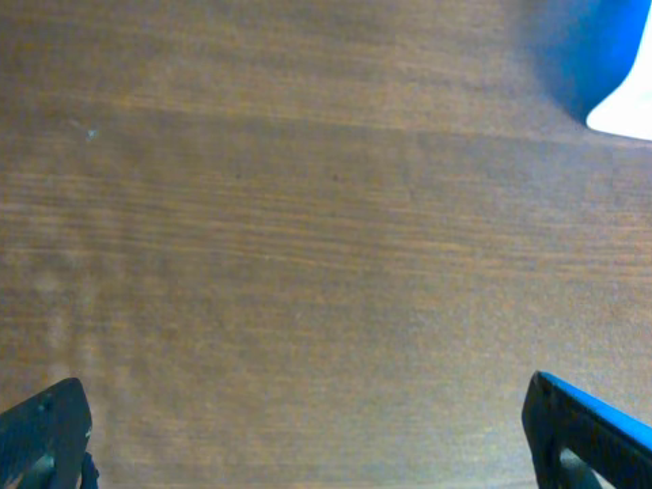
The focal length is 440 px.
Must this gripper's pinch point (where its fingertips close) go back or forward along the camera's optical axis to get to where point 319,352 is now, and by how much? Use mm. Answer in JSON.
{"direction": "forward", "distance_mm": 196}

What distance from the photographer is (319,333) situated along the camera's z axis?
29.3cm

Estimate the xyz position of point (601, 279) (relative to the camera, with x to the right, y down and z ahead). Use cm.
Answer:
(19.8, 2.5, 32.3)

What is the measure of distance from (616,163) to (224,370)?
0.324 meters

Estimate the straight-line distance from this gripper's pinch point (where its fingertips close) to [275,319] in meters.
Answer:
0.199

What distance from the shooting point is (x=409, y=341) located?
0.983ft

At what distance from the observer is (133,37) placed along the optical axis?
310 mm

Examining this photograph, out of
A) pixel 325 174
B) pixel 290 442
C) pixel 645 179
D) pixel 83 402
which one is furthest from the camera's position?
pixel 645 179

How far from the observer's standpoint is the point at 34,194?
28.5 cm

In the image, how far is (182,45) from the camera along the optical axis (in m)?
0.314

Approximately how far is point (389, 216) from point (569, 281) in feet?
0.454

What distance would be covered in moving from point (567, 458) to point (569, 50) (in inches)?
14.16

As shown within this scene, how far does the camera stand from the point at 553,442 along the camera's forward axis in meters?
0.086

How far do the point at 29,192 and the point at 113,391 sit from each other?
5.65 inches

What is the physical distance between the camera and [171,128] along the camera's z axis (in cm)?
30.3

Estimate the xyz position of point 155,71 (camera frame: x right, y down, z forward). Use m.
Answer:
(-0.121, -0.123, 0.308)

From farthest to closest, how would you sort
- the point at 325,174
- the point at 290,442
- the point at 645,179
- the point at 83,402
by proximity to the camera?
the point at 645,179 → the point at 325,174 → the point at 290,442 → the point at 83,402

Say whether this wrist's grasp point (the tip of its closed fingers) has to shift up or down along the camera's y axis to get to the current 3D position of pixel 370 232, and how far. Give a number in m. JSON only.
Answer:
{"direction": "up", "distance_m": 0.042}

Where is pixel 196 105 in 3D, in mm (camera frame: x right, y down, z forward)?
(-92, -98, 308)

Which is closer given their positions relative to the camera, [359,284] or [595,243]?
[359,284]

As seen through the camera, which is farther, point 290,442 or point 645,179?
point 645,179

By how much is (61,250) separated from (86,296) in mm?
35

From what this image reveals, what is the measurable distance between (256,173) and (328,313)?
0.108 m

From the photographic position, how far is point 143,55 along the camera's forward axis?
0.309 meters

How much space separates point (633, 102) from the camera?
0.305 m

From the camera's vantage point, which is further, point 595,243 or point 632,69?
point 595,243

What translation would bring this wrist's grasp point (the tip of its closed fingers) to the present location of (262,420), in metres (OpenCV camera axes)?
(-0.036, 0.079, 0.185)
